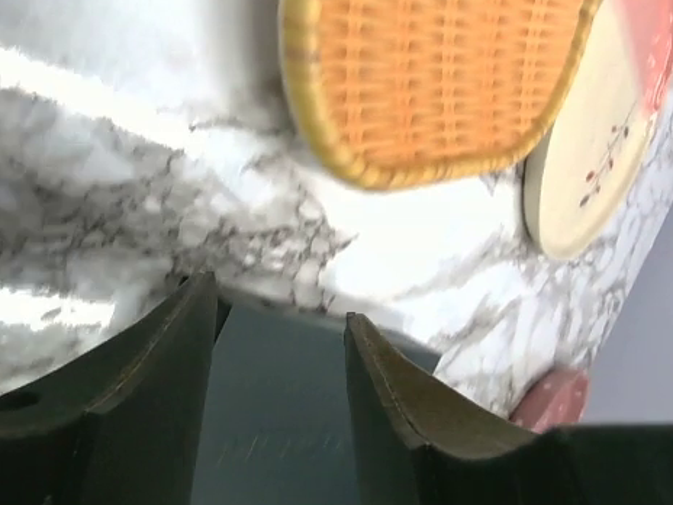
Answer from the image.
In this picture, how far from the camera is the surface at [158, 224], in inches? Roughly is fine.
7
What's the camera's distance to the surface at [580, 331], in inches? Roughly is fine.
24
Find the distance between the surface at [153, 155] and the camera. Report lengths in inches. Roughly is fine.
6
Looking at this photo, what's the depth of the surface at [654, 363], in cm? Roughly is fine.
71
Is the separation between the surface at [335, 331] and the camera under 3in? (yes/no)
no
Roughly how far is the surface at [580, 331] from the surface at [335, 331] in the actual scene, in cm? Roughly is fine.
46
